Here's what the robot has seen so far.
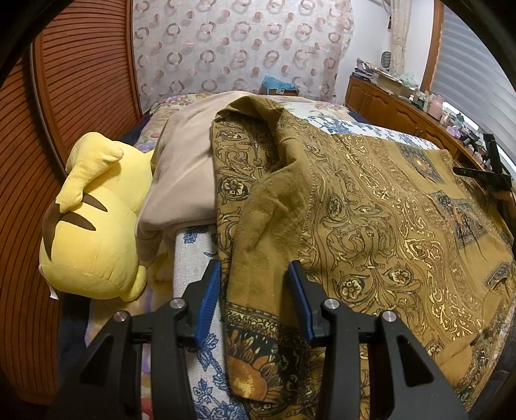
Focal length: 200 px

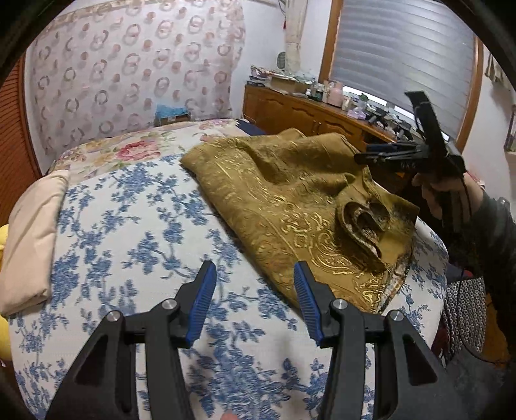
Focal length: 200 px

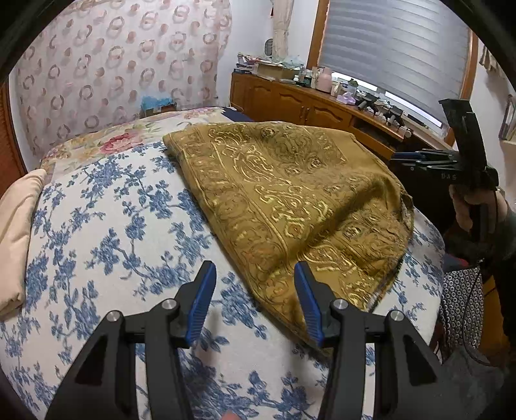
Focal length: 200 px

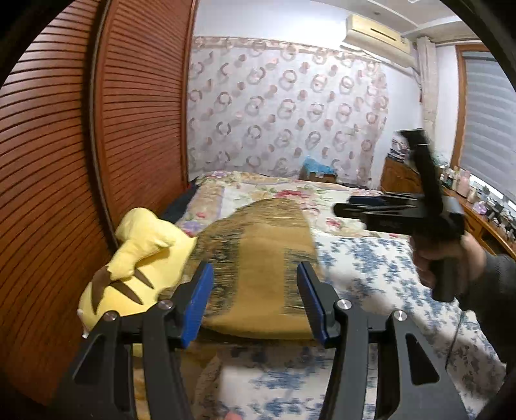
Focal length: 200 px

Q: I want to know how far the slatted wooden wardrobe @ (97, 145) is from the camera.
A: 40.5 cm
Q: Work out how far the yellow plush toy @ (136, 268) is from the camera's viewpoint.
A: 37.5 cm
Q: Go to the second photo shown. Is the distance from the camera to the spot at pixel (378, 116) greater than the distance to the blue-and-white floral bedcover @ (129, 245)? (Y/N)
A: Y
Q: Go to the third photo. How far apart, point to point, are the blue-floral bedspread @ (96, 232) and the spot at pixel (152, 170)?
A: 12.6 cm
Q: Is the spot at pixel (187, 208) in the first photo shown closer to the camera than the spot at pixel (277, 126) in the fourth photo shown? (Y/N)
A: Y
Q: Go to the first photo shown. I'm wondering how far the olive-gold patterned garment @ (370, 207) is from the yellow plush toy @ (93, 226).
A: 40.1 cm
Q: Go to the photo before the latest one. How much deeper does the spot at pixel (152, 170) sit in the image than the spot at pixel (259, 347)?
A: 13.3 cm
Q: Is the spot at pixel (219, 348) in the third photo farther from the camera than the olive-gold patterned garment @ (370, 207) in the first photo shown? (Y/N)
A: N
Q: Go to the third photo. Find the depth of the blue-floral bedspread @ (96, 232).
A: 16.7 cm
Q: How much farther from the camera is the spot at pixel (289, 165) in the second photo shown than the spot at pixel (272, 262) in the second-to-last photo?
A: 15.4 cm
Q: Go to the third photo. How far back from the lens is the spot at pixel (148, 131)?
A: 98.4 cm
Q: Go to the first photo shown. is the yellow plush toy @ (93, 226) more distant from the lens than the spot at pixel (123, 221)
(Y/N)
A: N
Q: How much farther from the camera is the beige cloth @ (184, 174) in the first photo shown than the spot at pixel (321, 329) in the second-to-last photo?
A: 9.0 cm
